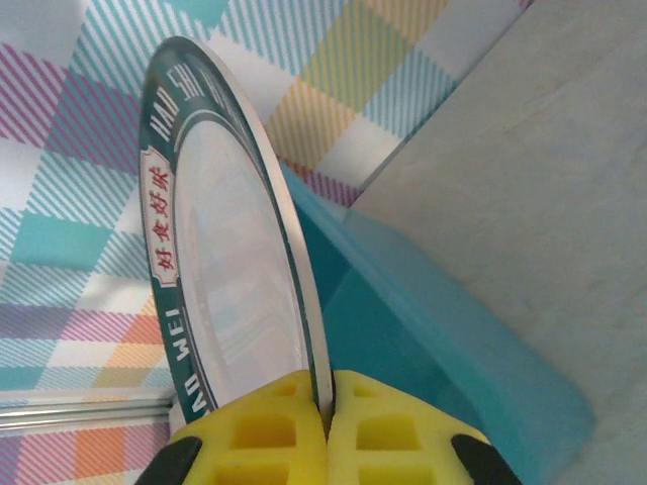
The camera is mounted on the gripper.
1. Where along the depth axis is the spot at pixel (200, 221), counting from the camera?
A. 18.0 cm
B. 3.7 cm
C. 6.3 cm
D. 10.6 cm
A.
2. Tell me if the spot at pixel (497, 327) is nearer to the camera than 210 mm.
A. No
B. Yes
A.
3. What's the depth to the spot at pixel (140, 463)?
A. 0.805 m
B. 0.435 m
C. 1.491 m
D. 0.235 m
A.
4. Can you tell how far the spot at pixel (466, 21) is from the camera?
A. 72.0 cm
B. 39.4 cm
B.
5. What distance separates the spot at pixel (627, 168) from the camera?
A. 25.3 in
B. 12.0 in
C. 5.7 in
B.
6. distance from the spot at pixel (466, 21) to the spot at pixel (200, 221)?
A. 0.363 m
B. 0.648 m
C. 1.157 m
A.
